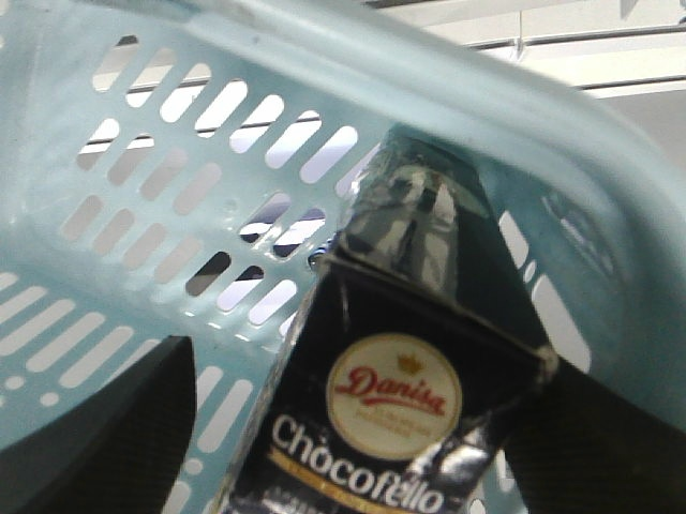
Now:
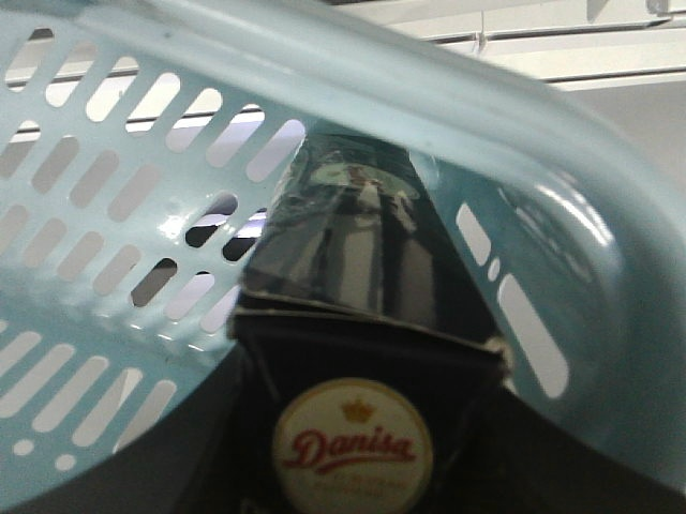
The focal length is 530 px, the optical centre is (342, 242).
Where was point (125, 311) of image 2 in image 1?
[181, 299]
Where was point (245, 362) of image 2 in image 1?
on the gripper
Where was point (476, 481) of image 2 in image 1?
on the gripper
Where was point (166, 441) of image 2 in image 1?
on the gripper
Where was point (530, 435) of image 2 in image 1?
on the gripper
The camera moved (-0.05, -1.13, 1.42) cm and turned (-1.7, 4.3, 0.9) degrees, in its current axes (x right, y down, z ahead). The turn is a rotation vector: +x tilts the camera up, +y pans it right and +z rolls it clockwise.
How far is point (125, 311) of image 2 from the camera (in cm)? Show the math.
Same point in image 1: (181, 299)
Lens distortion: small
Without the rotation = (181, 299) rotated by (1.7, -4.3, -0.9) degrees = (138, 287)
Disparity in y = 287 − 311 = -24 px
Pixels from centre = 287 − 242 = 45 px
Depth = (focal length × move down − pixels from centre × move ahead) / disparity = (530 × (-1.13) − 45 × 1.42) / (-24) = (-598.9 − 63.9) / (-24) = -662.8 / (-24) = 27.6 cm
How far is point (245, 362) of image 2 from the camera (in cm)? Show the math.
Same point in image 1: it moves with the camera, so can't triangulate
Estimated depth ≈ 7.6 cm
